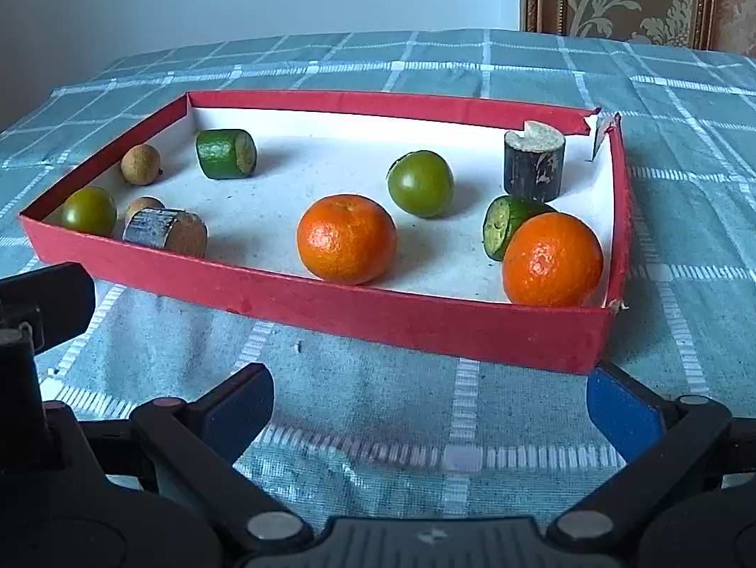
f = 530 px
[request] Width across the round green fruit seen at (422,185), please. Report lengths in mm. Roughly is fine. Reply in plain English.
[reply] About 34 millimeters, judging by the image.
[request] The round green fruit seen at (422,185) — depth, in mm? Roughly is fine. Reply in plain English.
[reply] About 269 millimeters from the camera.
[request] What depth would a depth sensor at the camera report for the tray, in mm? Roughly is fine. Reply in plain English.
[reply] Approximately 360 millimeters.
